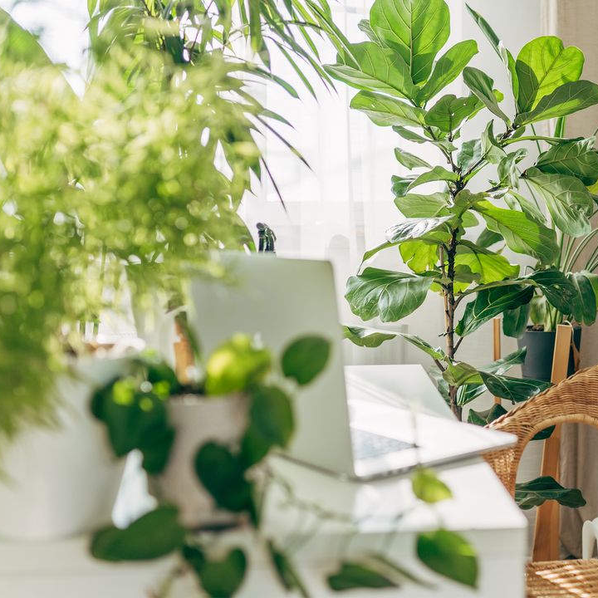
farther from camera: the small potted plant on desk located at 237,473 or the laptop? Reply in plain English.
Looks like the laptop.

Calculate the distance from the white ceramic plant pot located at 56,468 to the white desk located at 313,556. Reply in plain English.
Roughly 26.2 cm in a straight line.

If I'm looking through this camera, how far away is the white desk located at 313,556? Reply in plain English.
Roughly 113.3 cm from the viewpoint.

What's the range from the camera to the white ceramic plant pot located at 56,468? Reply in plain English.
It's about 106.2 cm away.

I'm checking: the surface at 91,201 further than 50 cm from the camera? Answer yes or no.
yes

Find the distance between the surface at 129,102 and the camera. Reply in plain English.
109.4 cm.

